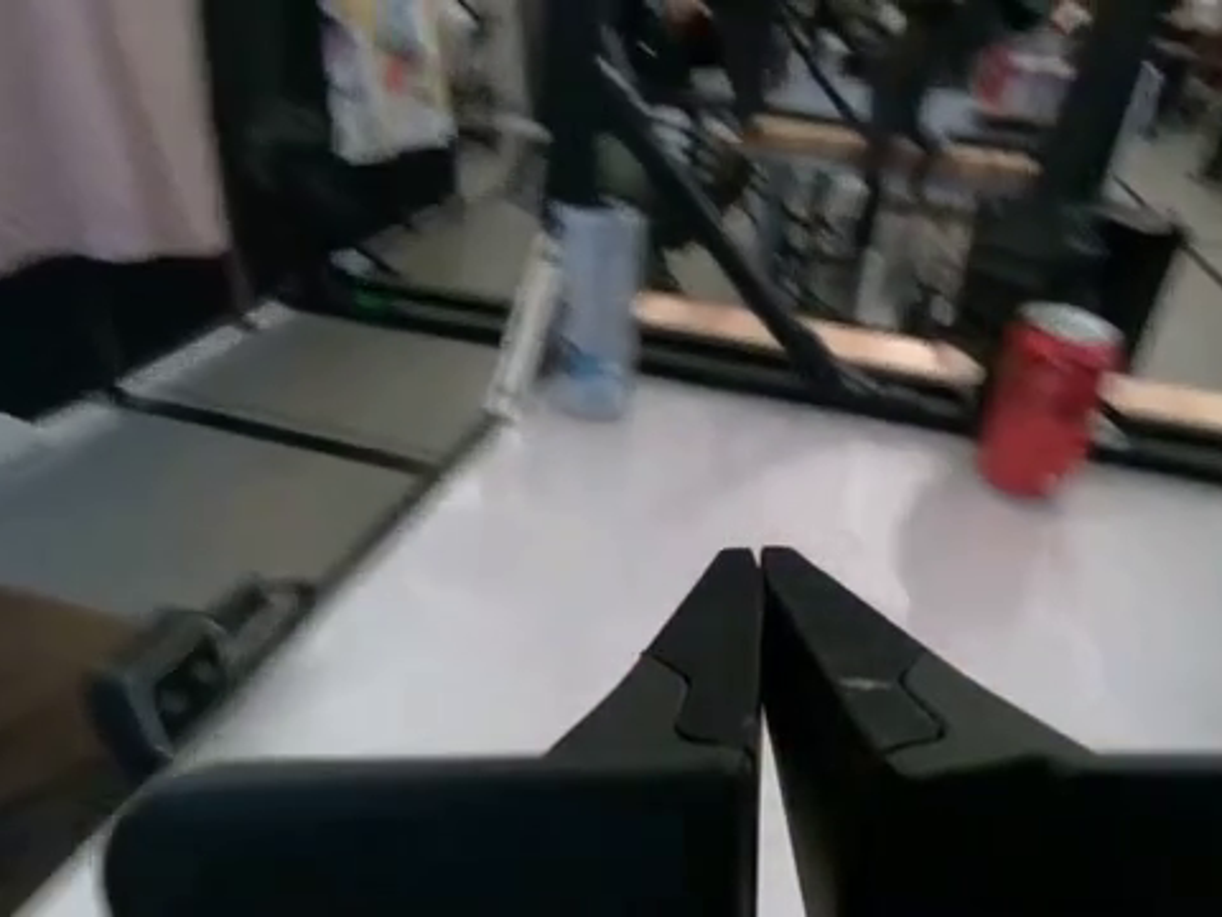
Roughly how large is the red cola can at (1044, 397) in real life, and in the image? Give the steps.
Physical size ≈ 13.5 cm
Endpoints: (1011, 493), (1077, 306)
Size in pixels = √((1077 - 1011)² + (493 - 306)²) = 198 px
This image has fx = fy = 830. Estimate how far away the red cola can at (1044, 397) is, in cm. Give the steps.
Distance from the camera = focal length · physical size / size in pixels = 830 · 13.5 / 198 = 56.6 cm
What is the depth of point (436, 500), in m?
0.523
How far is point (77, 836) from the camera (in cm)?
31.3
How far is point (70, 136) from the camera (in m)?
1.928
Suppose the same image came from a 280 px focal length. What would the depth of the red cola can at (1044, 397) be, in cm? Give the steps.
Distance from the camera = focal length · physical size / size in pixels = 280 · 13.5 / 198 = 19.1 cm
